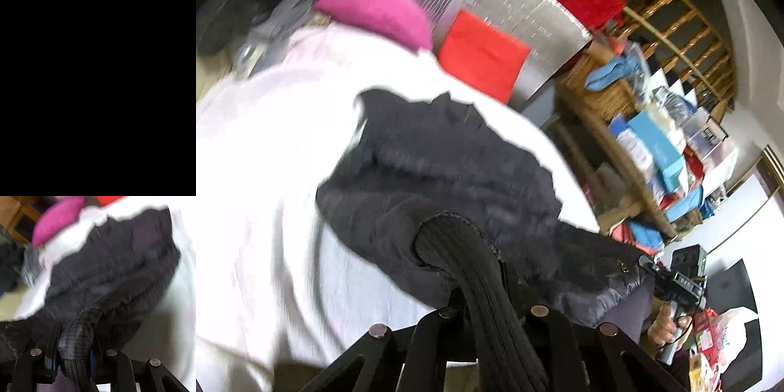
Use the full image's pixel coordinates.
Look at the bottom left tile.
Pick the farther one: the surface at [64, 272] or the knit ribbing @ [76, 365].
Farther: the surface at [64, 272]
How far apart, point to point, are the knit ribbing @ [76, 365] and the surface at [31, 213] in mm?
Just about 1207 mm.
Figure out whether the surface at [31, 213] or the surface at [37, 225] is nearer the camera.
The surface at [37, 225] is nearer.
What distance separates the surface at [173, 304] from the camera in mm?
It's roughly 234 mm from the lens.
